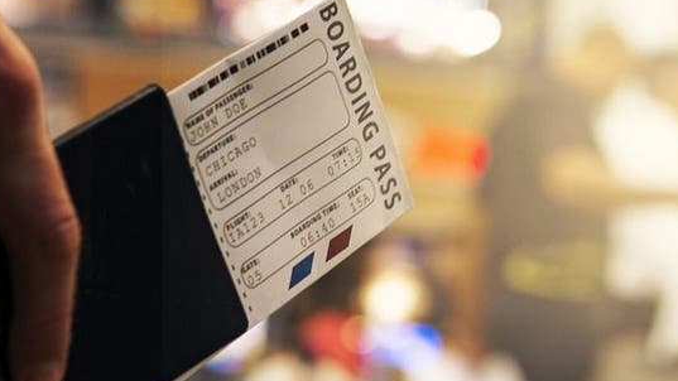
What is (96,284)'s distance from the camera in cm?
65

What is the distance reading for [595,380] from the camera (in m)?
4.68

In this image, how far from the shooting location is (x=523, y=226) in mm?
4534

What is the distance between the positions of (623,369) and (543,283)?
0.47 m

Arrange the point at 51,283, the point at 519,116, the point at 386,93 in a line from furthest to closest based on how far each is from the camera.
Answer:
1. the point at 386,93
2. the point at 519,116
3. the point at 51,283

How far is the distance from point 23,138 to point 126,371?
0.43ft

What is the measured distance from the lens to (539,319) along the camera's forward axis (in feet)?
14.6

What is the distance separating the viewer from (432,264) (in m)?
16.0

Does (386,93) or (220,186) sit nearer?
(220,186)

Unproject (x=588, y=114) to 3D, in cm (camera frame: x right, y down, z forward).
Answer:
(72, -22, 448)

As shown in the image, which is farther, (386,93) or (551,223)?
(386,93)

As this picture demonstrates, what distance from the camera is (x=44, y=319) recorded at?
1.93ft

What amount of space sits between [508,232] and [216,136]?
154 inches

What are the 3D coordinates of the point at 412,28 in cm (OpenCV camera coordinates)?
(72, -158, 1521)

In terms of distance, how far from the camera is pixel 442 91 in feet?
48.1

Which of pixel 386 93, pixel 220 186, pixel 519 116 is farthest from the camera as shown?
pixel 386 93

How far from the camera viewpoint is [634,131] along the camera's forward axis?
18.0ft

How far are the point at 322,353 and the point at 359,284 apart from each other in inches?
95.6

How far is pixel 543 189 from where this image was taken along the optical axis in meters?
4.51

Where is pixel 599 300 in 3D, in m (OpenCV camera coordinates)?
(0.76, 0.32, 4.49)

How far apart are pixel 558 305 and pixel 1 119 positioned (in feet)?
13.0

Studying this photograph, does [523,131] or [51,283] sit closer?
[51,283]

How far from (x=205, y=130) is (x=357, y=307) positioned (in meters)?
15.2
